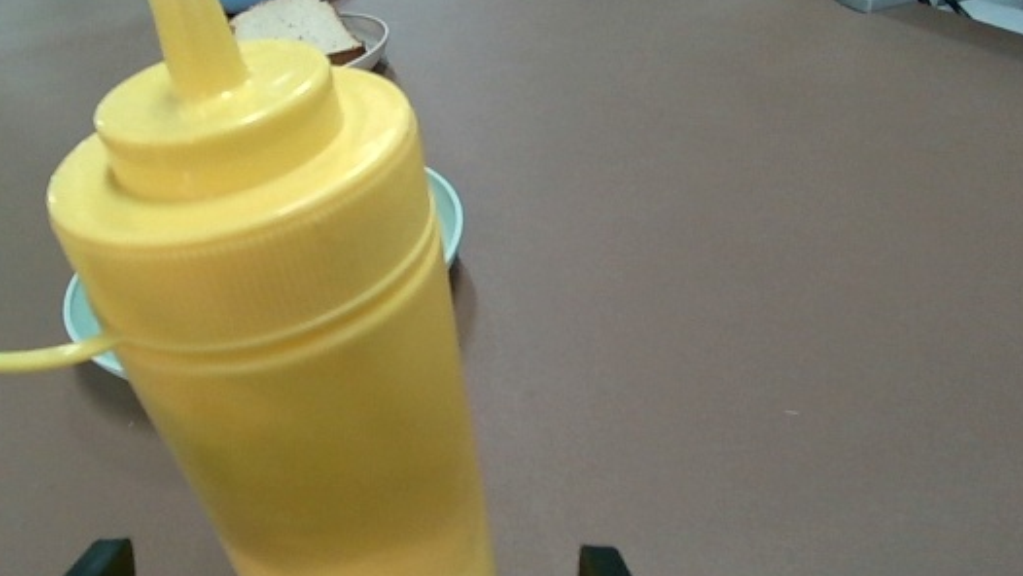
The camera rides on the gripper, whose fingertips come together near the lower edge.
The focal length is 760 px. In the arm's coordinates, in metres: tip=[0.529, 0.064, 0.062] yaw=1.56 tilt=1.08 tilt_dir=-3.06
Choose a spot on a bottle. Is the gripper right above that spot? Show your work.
Bottle: at (246, 226)
Where the gripper would land: (363, 561)
Gap right in the image ≈ 0.004 m
Gap up in the image ≈ -0.012 m (measured parallel to the ground, though from here the point appears above the landing spot)
Image right, in the arm's axes = (cos(yaw), sin(yaw)) = (cos(1.56), sin(1.56)) = (0.011, 1.000)
Image up, in the arm's axes = (-sin(yaw), cos(yaw)) = (-1.000, 0.011)
Move = gap right × image right + gap up × image up = 0.004 × (0.011, 1.000) + (-0.012) × (-1.000, 0.011) = (0.012, 0.004) m
Target = tip + move = (0.529, 0.064) + (0.012, 0.004) = (0.541, 0.068) m
Distance to move = √(0.012² + 0.004²) = 0.013 m
Lined up (within 0.02 m)? 0.013 < 0.02, so yes
